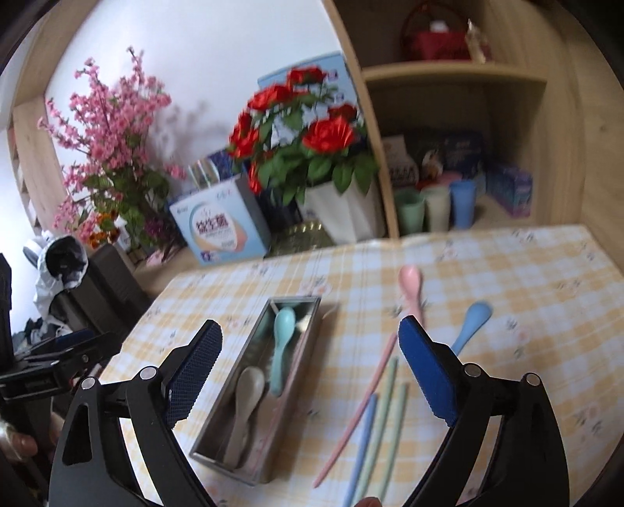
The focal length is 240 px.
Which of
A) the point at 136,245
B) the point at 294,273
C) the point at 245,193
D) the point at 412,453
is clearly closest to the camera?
the point at 412,453

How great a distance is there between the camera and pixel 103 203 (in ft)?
2.393

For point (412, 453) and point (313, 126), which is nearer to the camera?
point (412, 453)

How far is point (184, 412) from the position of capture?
0.070m

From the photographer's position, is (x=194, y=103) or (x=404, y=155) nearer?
(x=404, y=155)

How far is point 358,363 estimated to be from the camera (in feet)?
0.963

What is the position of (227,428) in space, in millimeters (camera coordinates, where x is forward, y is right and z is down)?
(245, -104, 221)

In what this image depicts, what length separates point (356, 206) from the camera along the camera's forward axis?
1.533 feet

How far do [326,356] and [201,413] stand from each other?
0.210 metres

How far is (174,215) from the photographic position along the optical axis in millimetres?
682

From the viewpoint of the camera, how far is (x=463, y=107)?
522 millimetres

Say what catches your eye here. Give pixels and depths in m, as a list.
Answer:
- pink spoon (410,289): 0.363 m
- tray (218,429): 0.232 m
- blue spoon (470,324): 0.263 m

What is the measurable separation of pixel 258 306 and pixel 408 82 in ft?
2.040

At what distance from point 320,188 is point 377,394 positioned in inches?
14.23

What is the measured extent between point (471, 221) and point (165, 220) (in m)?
1.139

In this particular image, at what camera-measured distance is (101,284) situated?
1.997ft

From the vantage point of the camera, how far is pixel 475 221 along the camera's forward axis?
0.506 meters

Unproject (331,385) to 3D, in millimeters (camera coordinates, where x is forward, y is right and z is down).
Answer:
(278, 30, 162)
